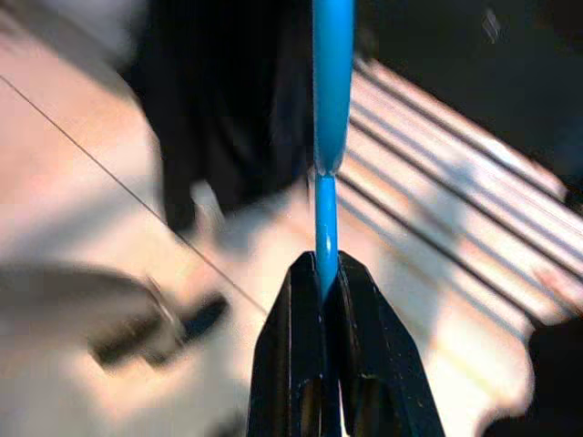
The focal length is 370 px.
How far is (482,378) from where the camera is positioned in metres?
0.706

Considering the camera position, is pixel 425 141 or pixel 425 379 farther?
pixel 425 141

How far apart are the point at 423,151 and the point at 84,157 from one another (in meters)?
0.833

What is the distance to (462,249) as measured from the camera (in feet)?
2.562

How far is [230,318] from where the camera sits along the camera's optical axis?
0.778 meters

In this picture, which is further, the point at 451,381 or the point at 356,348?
the point at 451,381

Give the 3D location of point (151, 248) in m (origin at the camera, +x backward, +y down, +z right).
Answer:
(-0.839, 0.079, -0.316)

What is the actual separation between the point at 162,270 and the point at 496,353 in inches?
28.06

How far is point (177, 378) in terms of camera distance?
71.4 centimetres

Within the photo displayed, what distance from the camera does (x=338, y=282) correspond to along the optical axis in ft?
0.279

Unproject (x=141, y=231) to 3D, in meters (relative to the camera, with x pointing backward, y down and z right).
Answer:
(-0.853, 0.042, -0.344)

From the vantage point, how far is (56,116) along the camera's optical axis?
0.981 meters

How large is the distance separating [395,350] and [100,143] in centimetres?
102.7

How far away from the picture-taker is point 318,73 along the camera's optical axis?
0.272ft

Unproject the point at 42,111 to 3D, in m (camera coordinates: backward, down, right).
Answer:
(-0.979, -0.272, -0.660)

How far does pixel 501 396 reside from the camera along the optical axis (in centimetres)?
69.0

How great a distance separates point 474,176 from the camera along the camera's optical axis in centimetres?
82.3

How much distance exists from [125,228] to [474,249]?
0.778 m

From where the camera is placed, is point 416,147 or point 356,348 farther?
point 416,147

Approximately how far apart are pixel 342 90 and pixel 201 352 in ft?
2.455

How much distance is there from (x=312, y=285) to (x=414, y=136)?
0.853 meters
